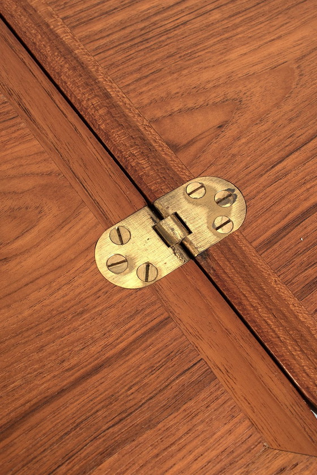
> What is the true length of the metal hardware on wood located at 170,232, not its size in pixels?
3.0 inches
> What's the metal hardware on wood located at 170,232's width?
1.3 inches
